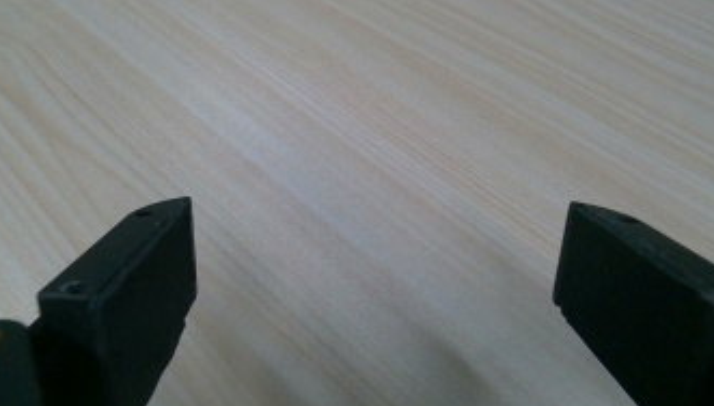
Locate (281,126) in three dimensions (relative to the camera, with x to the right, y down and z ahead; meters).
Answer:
(-0.026, -0.027, 0.160)

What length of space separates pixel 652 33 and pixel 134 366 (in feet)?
0.788

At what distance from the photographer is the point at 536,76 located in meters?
0.189

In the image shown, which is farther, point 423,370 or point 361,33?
point 361,33

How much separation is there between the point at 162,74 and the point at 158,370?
122 mm

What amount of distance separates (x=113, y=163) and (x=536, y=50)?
16.9 cm

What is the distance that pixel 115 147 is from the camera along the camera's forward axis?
148mm

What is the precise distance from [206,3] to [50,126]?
0.081 meters

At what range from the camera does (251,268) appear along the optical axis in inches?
5.22

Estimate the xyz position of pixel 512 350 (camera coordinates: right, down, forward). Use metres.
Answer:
(0.041, 0.039, 0.129)

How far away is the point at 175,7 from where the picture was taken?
0.610ft

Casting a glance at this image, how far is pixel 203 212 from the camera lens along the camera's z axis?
0.140m

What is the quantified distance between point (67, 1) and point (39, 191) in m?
0.093

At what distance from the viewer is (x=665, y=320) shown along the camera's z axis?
0.070 metres

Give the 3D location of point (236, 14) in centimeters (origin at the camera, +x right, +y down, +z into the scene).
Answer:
(-5.0, -7.8, 18.8)

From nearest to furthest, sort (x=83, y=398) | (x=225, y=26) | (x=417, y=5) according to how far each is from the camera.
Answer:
(x=83, y=398) → (x=225, y=26) → (x=417, y=5)

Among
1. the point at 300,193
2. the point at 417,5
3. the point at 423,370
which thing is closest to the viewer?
the point at 423,370

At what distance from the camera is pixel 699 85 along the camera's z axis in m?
0.197

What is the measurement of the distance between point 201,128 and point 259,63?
0.037m

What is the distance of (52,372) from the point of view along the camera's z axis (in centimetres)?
6.2

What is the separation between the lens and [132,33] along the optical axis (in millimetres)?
176

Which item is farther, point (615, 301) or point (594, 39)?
point (594, 39)

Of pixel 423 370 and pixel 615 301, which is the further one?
pixel 423 370
